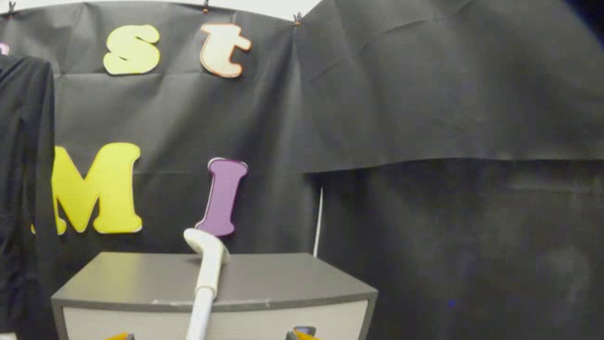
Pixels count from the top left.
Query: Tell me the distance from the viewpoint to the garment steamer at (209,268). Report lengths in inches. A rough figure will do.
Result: 17 in
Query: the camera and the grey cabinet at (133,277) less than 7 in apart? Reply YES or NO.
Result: NO
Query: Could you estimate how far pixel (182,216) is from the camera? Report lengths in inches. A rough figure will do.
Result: 34 in
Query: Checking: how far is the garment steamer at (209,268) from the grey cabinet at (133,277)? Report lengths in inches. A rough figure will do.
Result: 6 in
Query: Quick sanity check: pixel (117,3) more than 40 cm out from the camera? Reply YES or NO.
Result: YES
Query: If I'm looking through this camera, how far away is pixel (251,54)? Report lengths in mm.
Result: 1048 mm
